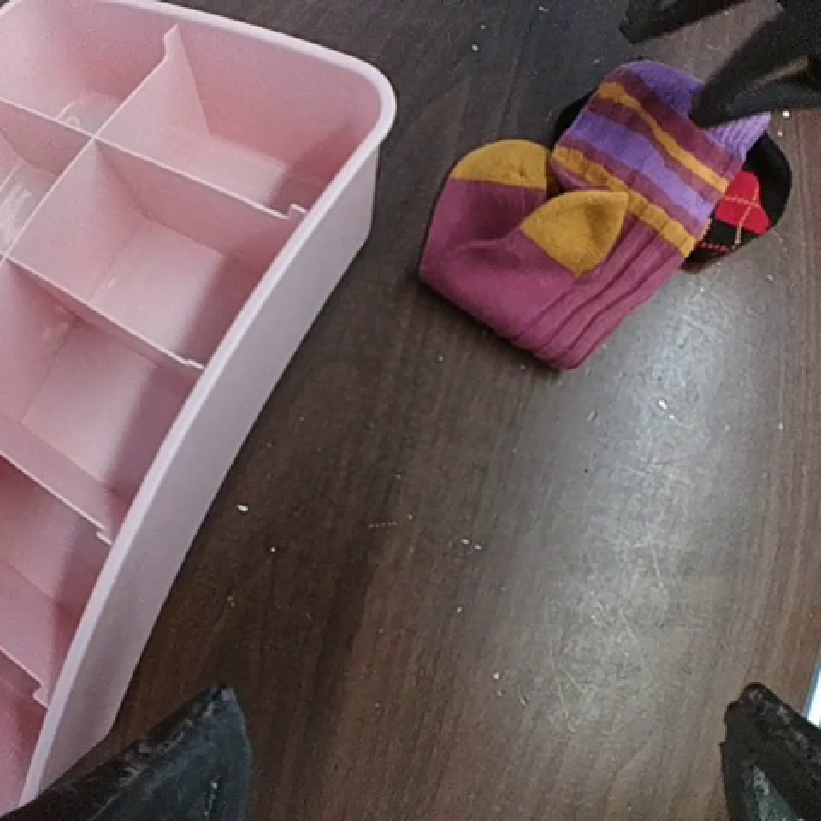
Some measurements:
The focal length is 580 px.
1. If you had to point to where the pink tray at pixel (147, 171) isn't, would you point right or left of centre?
Right
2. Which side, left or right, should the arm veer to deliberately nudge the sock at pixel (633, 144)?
Right
